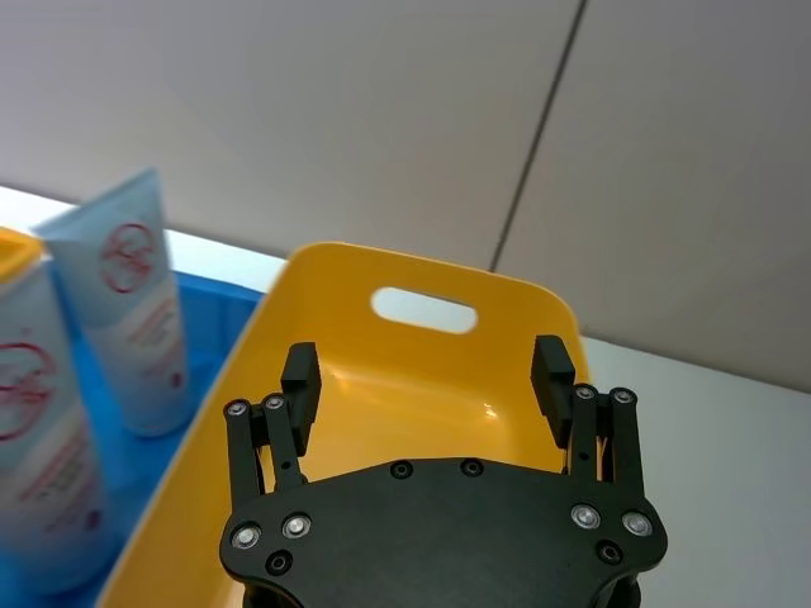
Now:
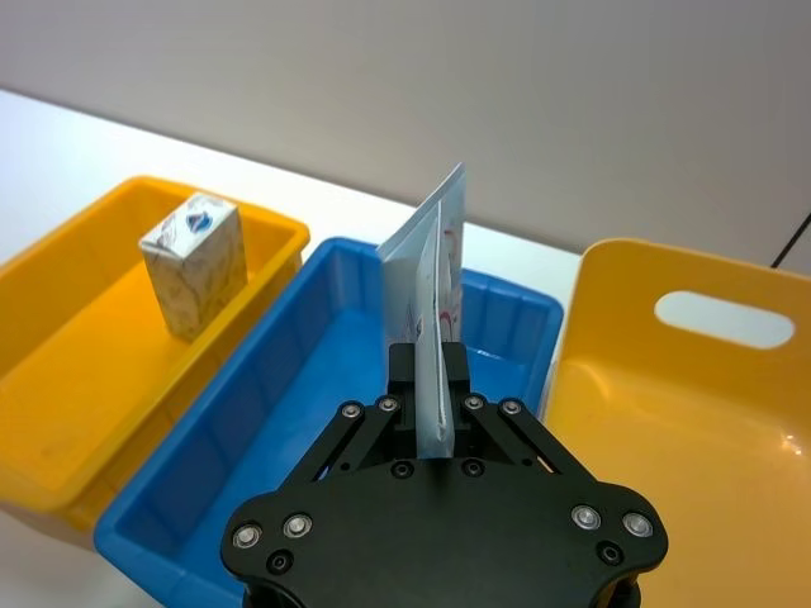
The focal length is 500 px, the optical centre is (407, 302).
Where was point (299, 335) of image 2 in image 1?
hidden
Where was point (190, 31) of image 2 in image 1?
out of view
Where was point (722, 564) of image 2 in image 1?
hidden
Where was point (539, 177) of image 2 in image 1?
[294, 203]
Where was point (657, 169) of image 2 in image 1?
[387, 194]
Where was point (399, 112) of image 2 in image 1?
[158, 138]
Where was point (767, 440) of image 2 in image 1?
[476, 412]
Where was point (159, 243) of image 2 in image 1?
out of view
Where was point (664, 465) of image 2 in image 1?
[388, 443]
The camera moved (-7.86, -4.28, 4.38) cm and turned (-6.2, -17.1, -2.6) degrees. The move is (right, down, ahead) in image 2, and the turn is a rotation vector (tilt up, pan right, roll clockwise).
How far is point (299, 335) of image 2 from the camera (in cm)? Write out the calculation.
Match in image 1: hidden, so can't triangulate
Depth ≈ 36.7 cm
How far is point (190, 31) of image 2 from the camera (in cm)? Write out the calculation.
Match in image 1: out of view, so can't triangulate
Depth ≈ 50.3 cm
